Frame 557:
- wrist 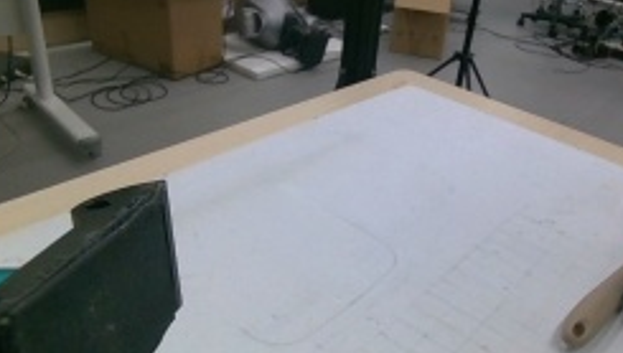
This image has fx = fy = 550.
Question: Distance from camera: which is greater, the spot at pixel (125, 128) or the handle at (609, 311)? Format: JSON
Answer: {"answer": "spot at pixel (125, 128)"}

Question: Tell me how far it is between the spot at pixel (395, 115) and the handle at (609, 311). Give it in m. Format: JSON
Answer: {"answer_m": 0.37}

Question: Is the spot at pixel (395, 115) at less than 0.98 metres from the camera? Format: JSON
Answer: {"answer": true}

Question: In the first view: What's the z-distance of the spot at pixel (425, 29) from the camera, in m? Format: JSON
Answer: {"answer_m": 2.86}

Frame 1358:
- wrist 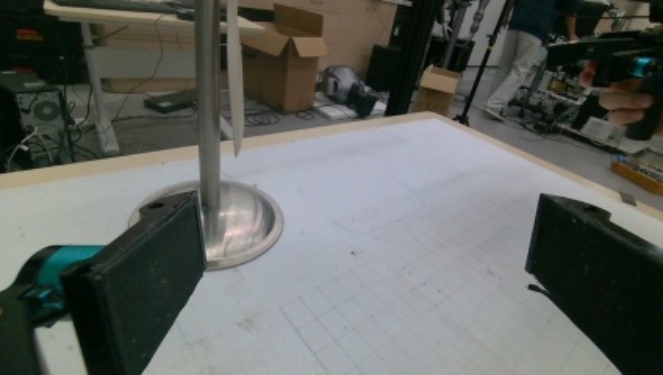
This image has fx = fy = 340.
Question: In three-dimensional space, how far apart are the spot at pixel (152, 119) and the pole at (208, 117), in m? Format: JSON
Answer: {"answer_m": 1.99}

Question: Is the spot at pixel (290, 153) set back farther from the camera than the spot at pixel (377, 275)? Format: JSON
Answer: {"answer": true}

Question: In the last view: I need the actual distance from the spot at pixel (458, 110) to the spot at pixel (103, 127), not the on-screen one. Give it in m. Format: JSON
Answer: {"answer_m": 2.85}

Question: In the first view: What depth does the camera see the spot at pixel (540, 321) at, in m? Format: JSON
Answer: {"answer_m": 0.38}

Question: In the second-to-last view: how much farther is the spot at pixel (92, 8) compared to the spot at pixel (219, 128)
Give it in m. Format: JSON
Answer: {"answer_m": 0.46}

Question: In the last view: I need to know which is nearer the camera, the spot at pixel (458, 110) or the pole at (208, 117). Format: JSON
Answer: {"answer": "pole at (208, 117)"}

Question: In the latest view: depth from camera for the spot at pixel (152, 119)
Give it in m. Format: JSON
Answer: {"answer_m": 2.00}

